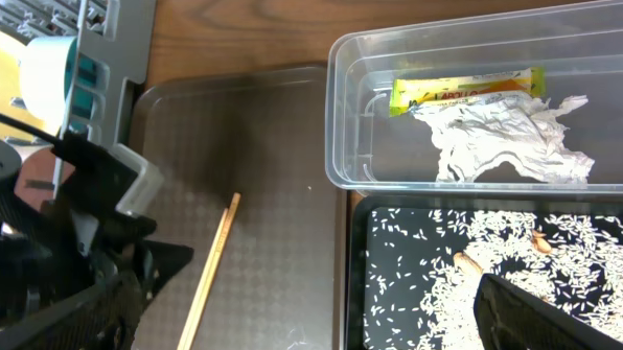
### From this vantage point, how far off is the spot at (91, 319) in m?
Maybe 0.073 metres.

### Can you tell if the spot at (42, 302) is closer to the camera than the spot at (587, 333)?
Nope

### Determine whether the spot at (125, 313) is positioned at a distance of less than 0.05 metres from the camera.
Nope

